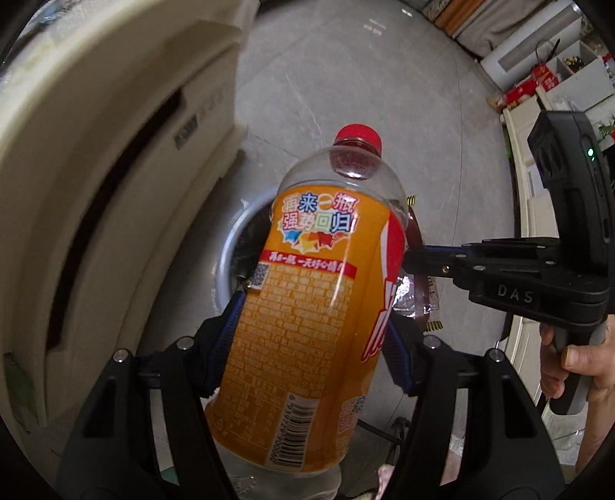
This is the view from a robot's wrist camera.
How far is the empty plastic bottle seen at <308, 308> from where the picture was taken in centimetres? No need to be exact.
8 cm.
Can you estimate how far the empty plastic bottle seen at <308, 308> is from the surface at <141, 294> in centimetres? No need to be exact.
40 cm.
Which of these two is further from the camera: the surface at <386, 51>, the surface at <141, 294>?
The surface at <386, 51>.
